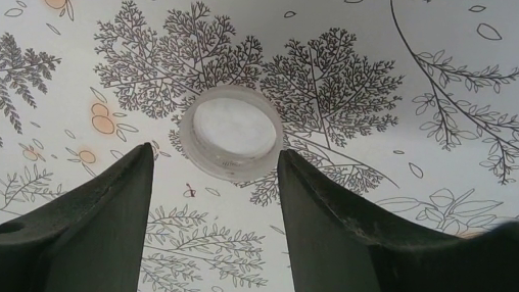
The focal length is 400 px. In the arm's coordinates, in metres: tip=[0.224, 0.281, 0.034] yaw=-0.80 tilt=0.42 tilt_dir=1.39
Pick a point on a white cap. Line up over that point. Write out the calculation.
White cap: pixel (229, 134)
Spot straight below the gripper: (229, 122)
Error right in the picture ~ 0.001 m
Error up in the picture ~ -0.006 m
Picture right, in the arm's axes = (cos(yaw), sin(yaw)) = (cos(-0.80), sin(-0.80)) = (0.697, -0.717)
Picture up, in the arm's axes = (-sin(yaw), cos(yaw)) = (0.717, 0.697)
Move = error right * picture right + error up * picture up = 0.001 * (0.697, -0.717) + (-0.006) * (0.717, 0.697) = (-0.004, -0.005) m
New position = tip + move = (0.224, 0.281) + (-0.004, -0.005) = (0.220, 0.276) m
Length of the move = sqrt((-0.004)**2 + (-0.005)**2) = 0.006 m
Lined up before moving (within 0.02 m)? 0.006 < 0.02, so yes
